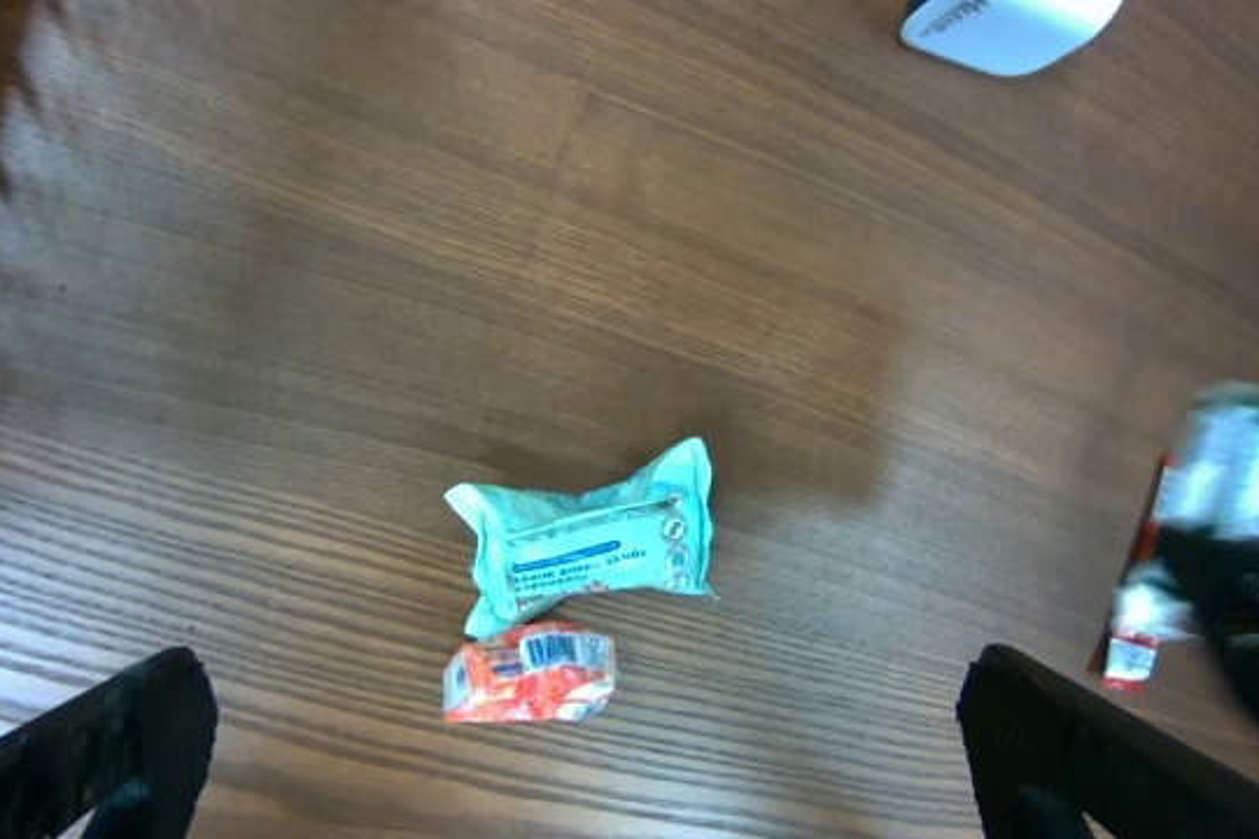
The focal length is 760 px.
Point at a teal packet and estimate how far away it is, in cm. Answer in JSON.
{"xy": [591, 541], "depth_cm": 33.2}
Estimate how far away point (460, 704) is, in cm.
32.1
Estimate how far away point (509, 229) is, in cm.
35.1
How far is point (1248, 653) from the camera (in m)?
0.28
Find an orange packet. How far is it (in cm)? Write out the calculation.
Position in the image: (530, 677)
Edge pixels: (444, 672), (616, 672)
Size in pixels = 616 - 444 = 172 px
Physical size ~ 7.6 cm
Distance from the camera = focal length * physical size / size in pixels = 760 * 7.6 / 172 = 33.6 cm
